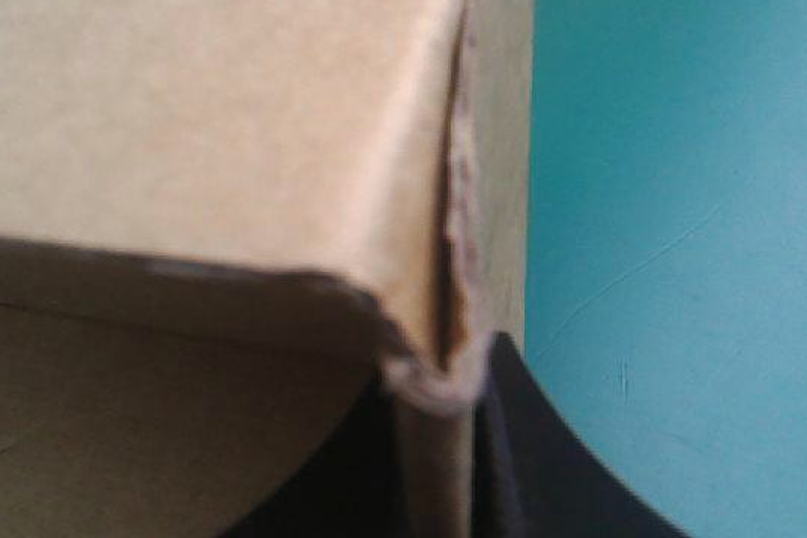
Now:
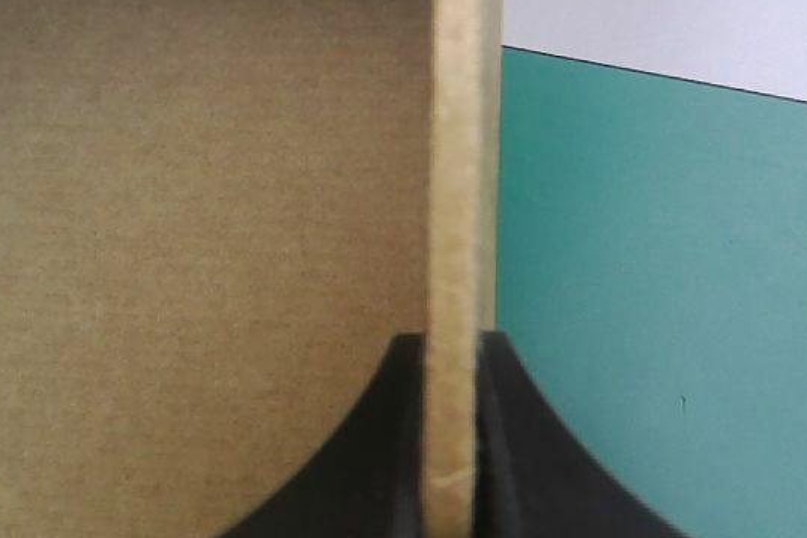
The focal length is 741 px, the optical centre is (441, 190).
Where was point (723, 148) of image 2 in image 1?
out of view
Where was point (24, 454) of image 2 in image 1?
out of view
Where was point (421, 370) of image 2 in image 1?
on the gripper
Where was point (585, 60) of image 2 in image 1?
out of view
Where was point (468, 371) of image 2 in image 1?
moved
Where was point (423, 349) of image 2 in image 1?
on the gripper
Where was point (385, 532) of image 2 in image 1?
on the gripper
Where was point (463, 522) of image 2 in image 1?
moved
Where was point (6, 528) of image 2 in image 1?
out of view
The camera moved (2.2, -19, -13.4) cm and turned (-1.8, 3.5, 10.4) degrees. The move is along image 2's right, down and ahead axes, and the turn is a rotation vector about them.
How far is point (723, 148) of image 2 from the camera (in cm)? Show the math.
In image 1: out of view, so can't triangulate
Depth by eye ≈ 48.3 cm
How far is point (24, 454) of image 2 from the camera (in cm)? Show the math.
In image 1: out of view, so can't triangulate
Depth by eye ≈ 17.8 cm
